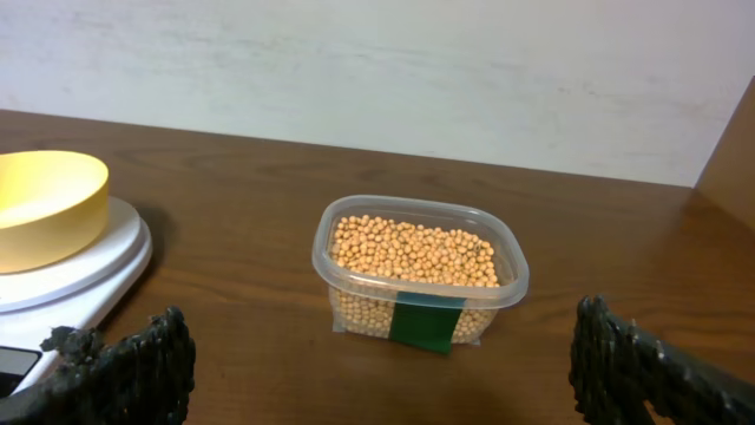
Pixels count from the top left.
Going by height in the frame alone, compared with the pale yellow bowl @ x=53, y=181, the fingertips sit lower.
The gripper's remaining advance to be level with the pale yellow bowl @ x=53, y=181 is 231 millimetres.
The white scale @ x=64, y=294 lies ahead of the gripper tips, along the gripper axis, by 143 millimetres.
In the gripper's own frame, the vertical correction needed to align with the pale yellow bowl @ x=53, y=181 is 40 millimetres down.
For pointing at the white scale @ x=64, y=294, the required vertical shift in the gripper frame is down.
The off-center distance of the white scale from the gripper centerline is 217 millimetres left.
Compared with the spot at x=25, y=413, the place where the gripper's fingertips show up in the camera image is higher.
